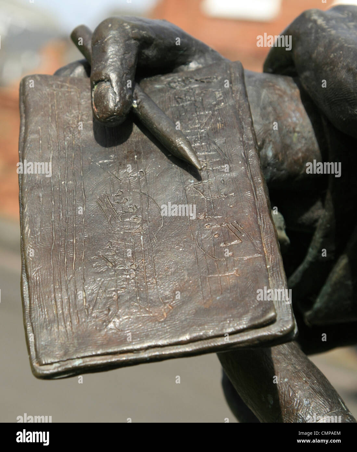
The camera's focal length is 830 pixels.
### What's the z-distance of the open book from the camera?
Roughly 57.2 cm from the viewpoint.

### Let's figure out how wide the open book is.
It's about 17.0 cm across.

